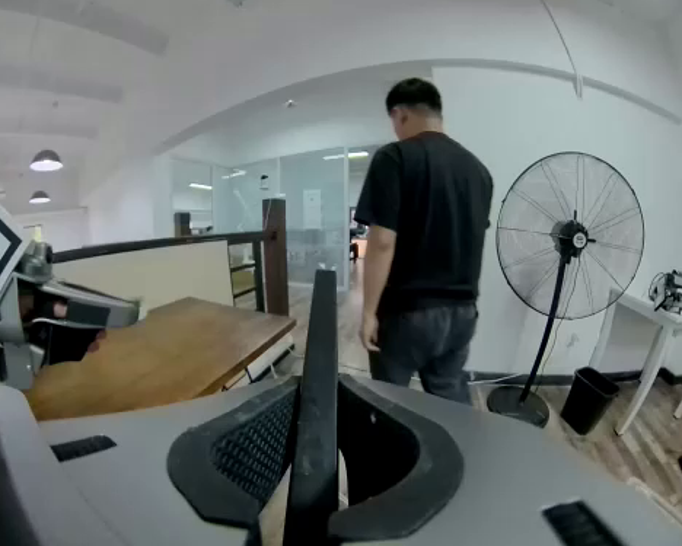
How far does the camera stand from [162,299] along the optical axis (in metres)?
0.76

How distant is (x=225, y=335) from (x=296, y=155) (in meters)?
3.68

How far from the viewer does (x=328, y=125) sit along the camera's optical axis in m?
3.14

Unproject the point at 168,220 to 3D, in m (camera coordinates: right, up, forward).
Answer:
(-2.762, 0.850, 2.878)

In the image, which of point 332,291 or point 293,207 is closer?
point 332,291

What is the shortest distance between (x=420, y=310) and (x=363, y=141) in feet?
10.62

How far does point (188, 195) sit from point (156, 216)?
74.3 centimetres

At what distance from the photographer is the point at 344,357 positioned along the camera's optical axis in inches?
69.88

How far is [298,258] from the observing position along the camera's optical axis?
3877mm

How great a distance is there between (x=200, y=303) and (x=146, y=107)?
11.027 feet

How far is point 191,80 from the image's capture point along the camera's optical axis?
1577 mm

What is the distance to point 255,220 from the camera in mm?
3994

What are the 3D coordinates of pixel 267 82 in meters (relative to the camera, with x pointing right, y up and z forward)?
(-0.555, 1.529, 1.358)

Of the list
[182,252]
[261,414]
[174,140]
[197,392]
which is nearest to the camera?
[261,414]

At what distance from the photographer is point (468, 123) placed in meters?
1.08

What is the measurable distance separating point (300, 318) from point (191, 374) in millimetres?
2119

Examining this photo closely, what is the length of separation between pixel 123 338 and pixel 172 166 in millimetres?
3685

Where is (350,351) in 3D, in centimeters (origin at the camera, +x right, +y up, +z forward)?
(8.9, -68.7, 186.7)

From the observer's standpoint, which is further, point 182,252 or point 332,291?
point 182,252

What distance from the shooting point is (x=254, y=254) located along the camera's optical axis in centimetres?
149.6

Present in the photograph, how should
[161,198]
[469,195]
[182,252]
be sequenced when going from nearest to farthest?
[469,195]
[182,252]
[161,198]

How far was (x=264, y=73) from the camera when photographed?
1339 mm

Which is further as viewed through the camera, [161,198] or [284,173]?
[284,173]
